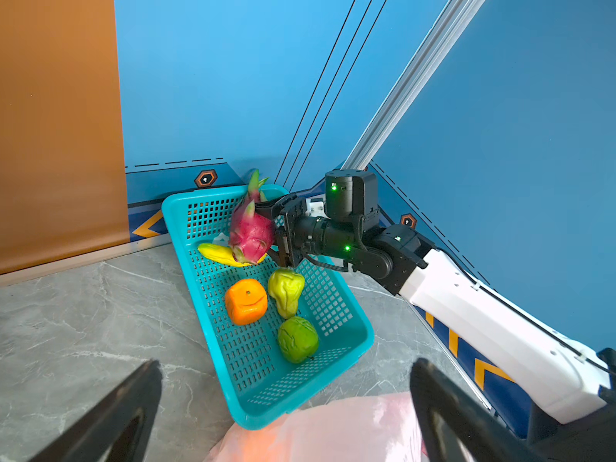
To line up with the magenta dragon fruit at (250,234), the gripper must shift left.
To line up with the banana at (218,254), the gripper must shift left.
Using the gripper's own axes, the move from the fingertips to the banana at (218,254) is 127 mm to the left, 182 mm down and 365 mm forward.
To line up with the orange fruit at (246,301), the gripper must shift left.
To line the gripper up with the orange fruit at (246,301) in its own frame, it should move 65 mm to the left and 217 mm down.
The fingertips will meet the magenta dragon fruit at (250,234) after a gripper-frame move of 60 mm to the left, 129 mm down and 344 mm forward.
